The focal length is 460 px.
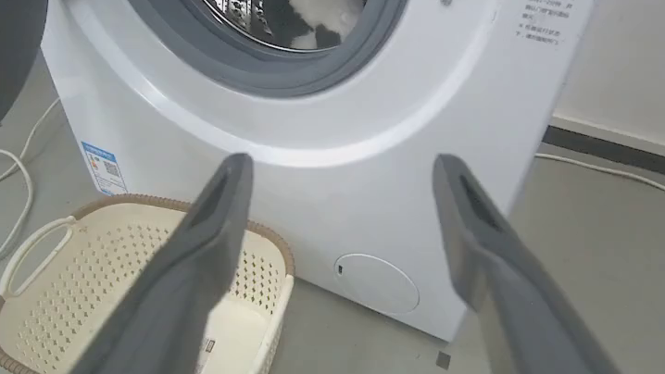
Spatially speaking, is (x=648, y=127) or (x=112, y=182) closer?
(x=112, y=182)

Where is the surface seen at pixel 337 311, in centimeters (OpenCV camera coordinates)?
(0.6, 17.5, 66.0)

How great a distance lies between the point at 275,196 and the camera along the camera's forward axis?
55.5 centimetres

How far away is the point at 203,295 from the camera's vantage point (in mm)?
81

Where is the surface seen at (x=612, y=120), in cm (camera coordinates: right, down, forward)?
(53.4, -12.6, 85.2)

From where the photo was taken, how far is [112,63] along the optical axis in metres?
0.54

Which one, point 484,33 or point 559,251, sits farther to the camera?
point 559,251

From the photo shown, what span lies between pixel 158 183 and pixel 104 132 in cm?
10.5

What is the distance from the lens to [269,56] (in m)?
0.52

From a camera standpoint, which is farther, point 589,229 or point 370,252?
point 589,229

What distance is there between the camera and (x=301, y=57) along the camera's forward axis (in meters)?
0.50

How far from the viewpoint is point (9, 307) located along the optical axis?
1.612 ft

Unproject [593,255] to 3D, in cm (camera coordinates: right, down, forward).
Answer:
(42.1, 11.1, 74.1)

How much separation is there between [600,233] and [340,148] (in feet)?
1.81

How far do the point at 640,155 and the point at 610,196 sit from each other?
0.377 ft

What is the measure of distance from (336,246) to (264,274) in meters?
0.11

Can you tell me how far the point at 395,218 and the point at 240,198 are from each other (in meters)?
0.40

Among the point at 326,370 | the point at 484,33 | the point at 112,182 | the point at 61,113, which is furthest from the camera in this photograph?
the point at 61,113

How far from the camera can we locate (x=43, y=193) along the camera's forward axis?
2.602 ft

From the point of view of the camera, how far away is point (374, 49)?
393 mm

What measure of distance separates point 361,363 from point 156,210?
0.33 metres

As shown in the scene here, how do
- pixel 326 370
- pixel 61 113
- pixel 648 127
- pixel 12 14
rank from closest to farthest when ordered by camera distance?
pixel 12 14 < pixel 326 370 < pixel 648 127 < pixel 61 113

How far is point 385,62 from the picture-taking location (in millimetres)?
396
